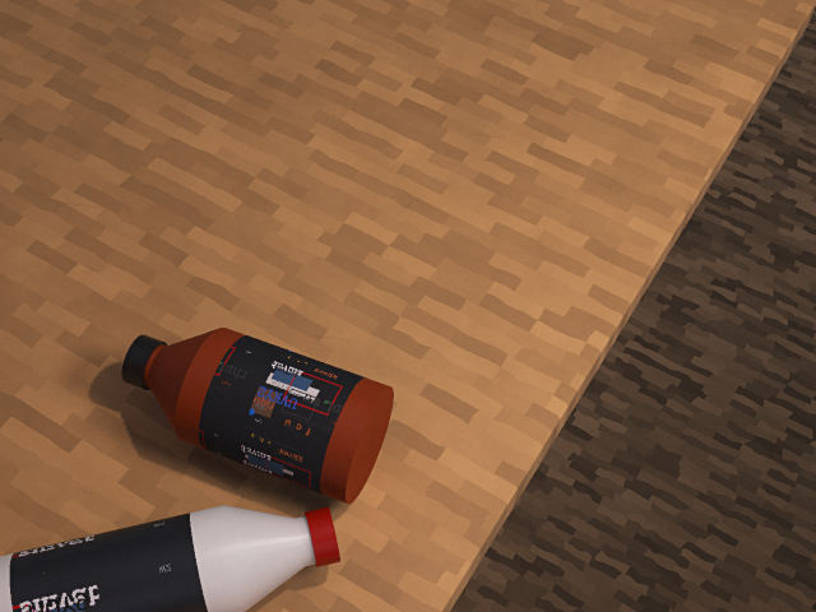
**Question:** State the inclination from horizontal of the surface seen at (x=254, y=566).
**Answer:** 45°

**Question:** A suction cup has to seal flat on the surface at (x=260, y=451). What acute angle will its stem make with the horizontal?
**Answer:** 20°

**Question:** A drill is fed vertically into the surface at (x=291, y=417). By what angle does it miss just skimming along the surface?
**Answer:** 64°

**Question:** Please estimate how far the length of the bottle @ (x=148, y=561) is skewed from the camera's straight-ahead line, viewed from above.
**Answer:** 74°

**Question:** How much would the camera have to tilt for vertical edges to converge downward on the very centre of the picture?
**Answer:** 34°

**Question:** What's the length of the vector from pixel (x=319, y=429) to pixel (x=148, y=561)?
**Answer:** 4.3 inches

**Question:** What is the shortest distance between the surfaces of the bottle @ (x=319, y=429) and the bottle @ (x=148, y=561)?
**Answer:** 0.3 inches

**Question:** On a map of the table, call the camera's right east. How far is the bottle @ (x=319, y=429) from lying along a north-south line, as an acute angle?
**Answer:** 69°

